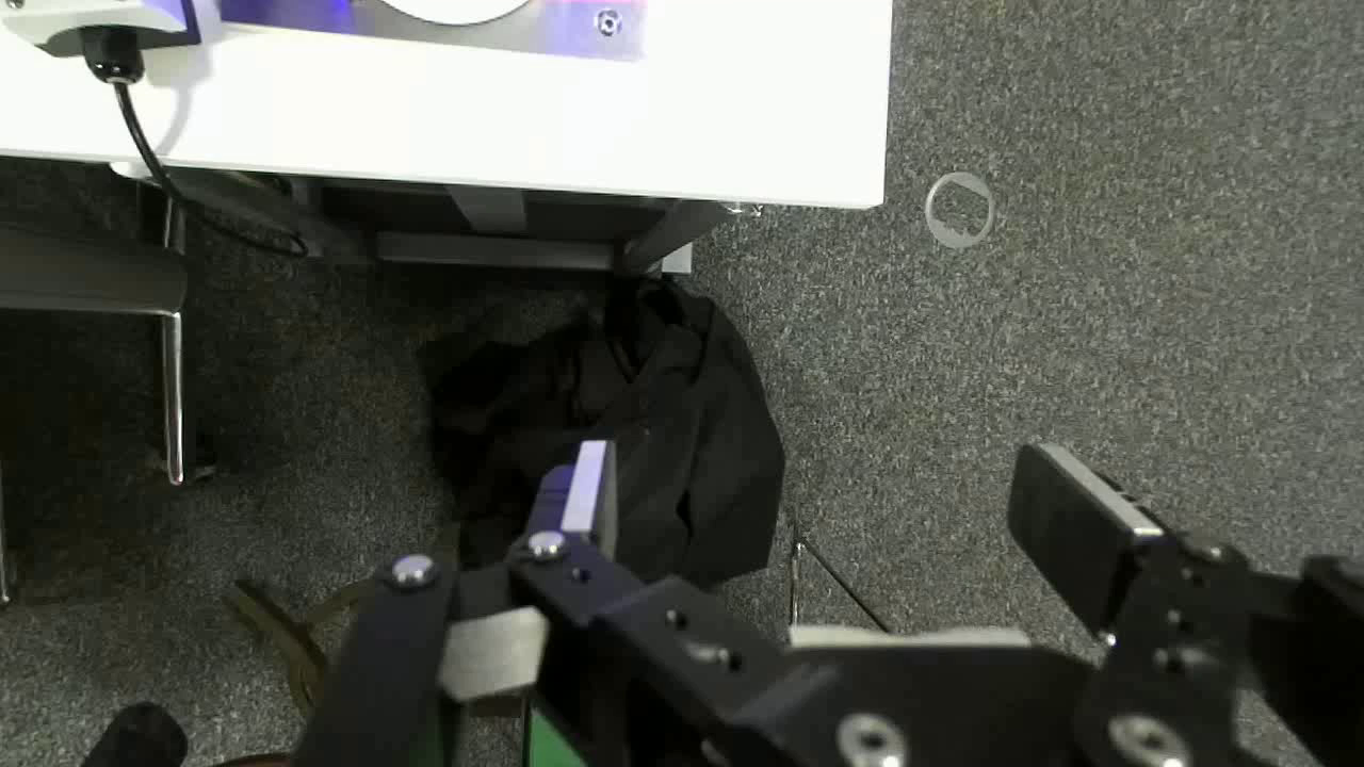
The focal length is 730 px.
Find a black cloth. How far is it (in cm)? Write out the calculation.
Position in the image: (642, 379)
Endpoints: (435, 413), (780, 441)
Size in pixels = sqrt((780 - 435)^2 + (441 - 413)^2) = 346 px
True size ≈ 55.4 cm
Depth = focal length * true size / size in pixels = 730 * 55.4 / 346 = 116.9 cm
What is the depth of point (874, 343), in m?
1.35
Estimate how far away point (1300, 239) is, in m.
1.50
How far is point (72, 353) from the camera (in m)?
1.11
